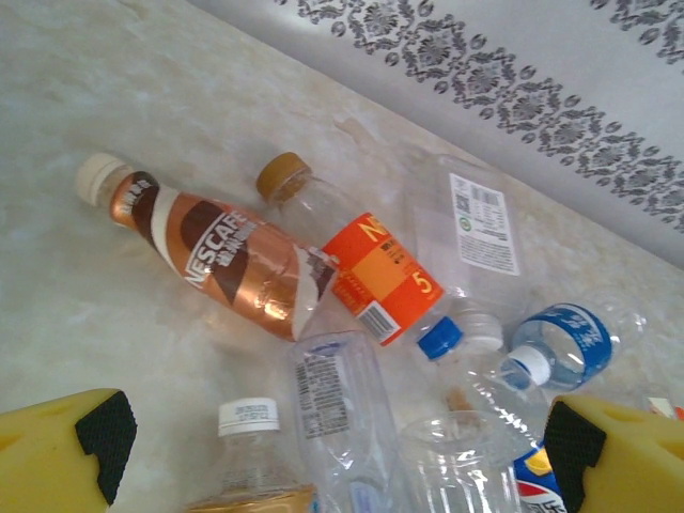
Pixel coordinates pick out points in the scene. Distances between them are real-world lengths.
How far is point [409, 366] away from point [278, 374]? 103 millimetres
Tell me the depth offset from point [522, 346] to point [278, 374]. -50 millimetres
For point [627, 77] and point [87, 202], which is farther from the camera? point [627, 77]
